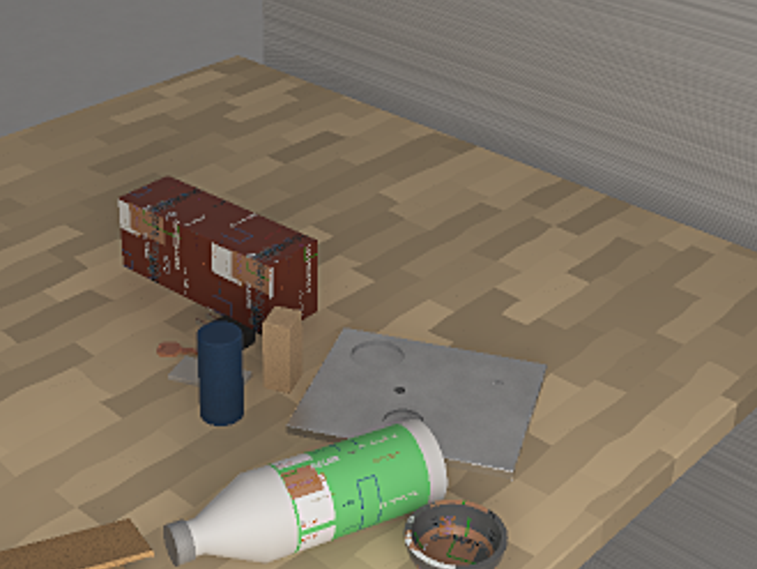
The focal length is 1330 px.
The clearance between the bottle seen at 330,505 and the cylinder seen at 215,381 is 11.6 centimetres.
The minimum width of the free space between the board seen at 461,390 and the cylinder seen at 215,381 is 4.2 centimetres.
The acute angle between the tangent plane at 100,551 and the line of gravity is 69°.
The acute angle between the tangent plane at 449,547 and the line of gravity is 89°.
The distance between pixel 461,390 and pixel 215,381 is 21.6 centimetres.
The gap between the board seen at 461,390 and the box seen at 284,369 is 1.5 centimetres.
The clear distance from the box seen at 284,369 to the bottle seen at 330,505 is 13.4 centimetres.
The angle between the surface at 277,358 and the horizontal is 90°.
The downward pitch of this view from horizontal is 31°.
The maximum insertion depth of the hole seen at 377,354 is 0.6 centimetres.
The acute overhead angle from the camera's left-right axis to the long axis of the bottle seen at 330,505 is 29°.
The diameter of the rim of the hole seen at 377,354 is 4.8 centimetres.
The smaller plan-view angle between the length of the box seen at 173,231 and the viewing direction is 52°.
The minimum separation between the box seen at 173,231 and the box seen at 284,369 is 4.9 centimetres.
